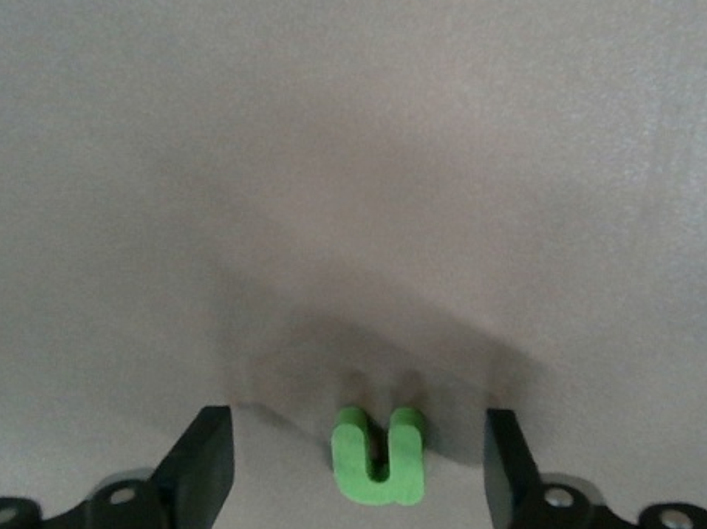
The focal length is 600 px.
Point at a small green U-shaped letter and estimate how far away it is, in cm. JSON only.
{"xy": [367, 481], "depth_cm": 15.3}
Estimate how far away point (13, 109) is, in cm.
14.2
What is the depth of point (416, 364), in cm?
15.1
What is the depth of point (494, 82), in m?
0.13
